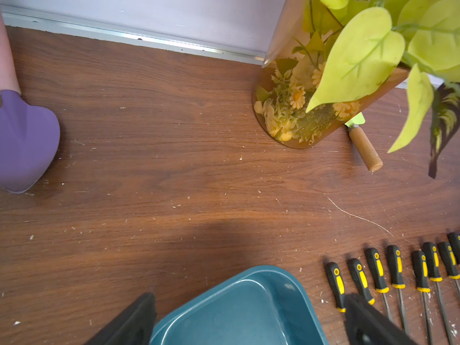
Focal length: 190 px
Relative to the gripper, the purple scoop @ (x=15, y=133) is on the left.
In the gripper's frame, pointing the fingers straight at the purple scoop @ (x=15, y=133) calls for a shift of 0.245 m to the left and 0.043 m up.
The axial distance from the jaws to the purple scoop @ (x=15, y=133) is 0.145 m.
